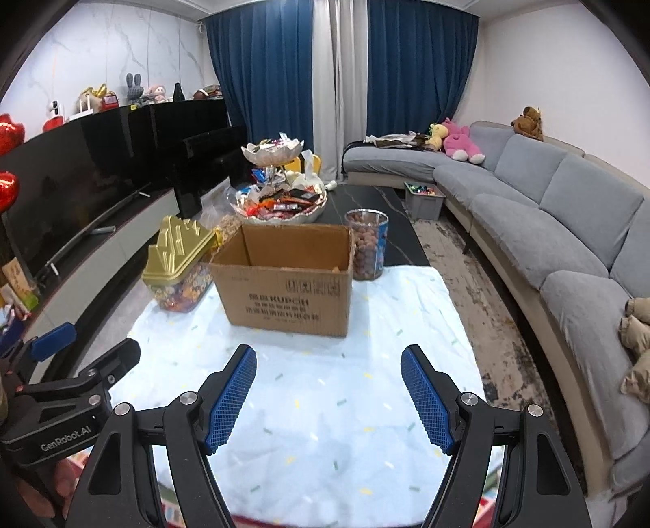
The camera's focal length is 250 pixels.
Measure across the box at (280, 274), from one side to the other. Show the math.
Real size: about 20.3 cm
Edges: (278, 330), (283, 225)
Apparent size = sqrt((283 - 278)^2 + (330 - 225)^2) = 105 px
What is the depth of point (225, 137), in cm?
193.3
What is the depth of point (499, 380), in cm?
72.3
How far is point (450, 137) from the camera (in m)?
1.953
